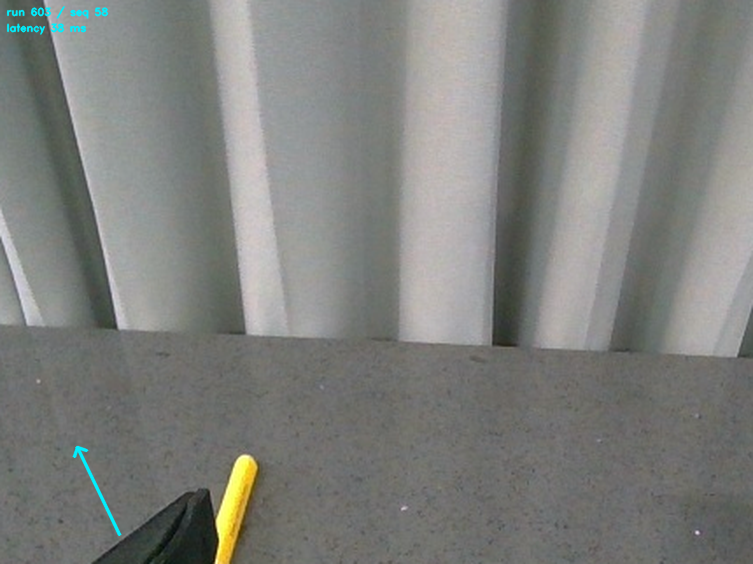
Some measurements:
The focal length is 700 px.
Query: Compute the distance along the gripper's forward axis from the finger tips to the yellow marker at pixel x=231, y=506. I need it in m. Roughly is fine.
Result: 0.27 metres.
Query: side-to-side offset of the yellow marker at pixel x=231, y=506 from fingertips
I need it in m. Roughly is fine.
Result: 0.13 metres to the left.
